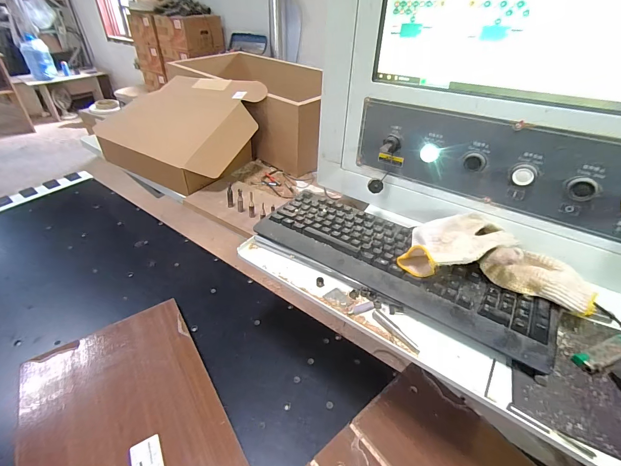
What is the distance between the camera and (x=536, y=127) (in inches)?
16.63

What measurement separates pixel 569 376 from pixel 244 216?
587 mm

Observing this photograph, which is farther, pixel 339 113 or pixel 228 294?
pixel 228 294

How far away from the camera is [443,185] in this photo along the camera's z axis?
525 millimetres

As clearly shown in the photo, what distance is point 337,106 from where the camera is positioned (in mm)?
560

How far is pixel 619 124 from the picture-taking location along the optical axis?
38.7 centimetres

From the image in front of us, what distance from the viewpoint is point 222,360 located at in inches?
23.46

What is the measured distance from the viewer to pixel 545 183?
0.448 metres

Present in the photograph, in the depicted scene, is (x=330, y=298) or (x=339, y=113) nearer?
(x=330, y=298)

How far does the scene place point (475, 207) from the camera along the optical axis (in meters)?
0.513

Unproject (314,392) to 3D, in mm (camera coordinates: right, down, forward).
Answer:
(5, 289, 576)

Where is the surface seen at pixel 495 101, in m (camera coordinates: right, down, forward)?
(0.250, -0.179, 0.434)

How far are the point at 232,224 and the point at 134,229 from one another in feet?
1.366

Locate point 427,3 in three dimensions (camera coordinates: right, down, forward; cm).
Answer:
(15.8, -31.5, 42.6)

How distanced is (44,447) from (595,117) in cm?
88.2

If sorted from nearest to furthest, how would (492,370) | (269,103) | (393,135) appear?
(492,370), (393,135), (269,103)

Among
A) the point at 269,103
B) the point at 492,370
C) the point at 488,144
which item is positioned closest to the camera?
the point at 492,370

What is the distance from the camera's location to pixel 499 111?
0.437 m

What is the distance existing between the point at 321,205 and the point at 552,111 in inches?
14.26

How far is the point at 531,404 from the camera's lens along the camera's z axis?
0.360 meters

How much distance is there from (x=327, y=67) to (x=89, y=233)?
78.6 centimetres

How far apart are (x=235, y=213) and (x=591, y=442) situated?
633 millimetres

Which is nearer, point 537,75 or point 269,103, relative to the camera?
point 537,75
